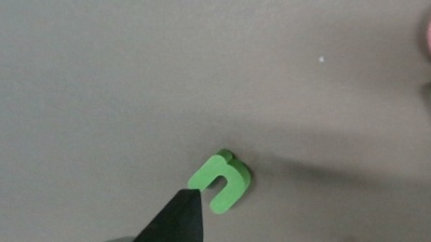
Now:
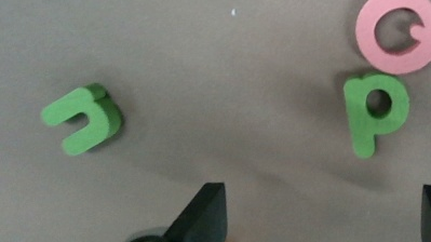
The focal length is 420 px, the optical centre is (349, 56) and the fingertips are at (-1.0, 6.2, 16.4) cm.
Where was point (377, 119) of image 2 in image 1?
out of view
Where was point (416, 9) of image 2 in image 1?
out of view
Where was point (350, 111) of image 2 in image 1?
out of view
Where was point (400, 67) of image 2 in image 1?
out of view
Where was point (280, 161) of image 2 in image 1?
[392, 175]
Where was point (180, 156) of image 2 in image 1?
[306, 193]
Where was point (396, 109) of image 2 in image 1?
out of view
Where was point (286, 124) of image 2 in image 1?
[389, 141]
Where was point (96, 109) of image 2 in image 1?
[230, 170]
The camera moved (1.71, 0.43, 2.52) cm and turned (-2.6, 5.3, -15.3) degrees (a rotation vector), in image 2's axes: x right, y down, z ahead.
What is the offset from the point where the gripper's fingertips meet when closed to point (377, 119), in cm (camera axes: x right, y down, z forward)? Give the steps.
Same point in image 1: out of view, so can't triangulate
Depth by eye ~ 16.5 cm
Right of the camera = (x - centre x) * depth / focal length = (377 - 349) * 16.5 / 420 = 1.1 cm
Down from the camera = (y - centre y) * depth / focal length = (119 - 56) * 16.5 / 420 = 2.5 cm
From the fingertips = (right, down, depth) - fingertips = (1.1, 2.5, 16.5) - (-1.0, 6.2, 16.4) = (2.1, -3.7, 0.1) cm
Is that point where the fingertips would close? no
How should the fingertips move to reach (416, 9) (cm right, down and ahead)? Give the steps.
Same point in image 1: out of view, so can't triangulate
Depth by eye ~ 15.8 cm
Right of the camera = (x - centre x) * depth / focal length = (416 - 349) * 15.8 / 420 = 2.5 cm
Down from the camera = (y - centre y) * depth / focal length = (9 - 56) * 15.8 / 420 = -1.8 cm
From the fingertips = (right, down, depth) - fingertips = (2.5, -1.8, 15.8) - (-1.0, 6.2, 16.4) = (3.5, -8.0, -0.6) cm
Is that point where the fingertips would close? no
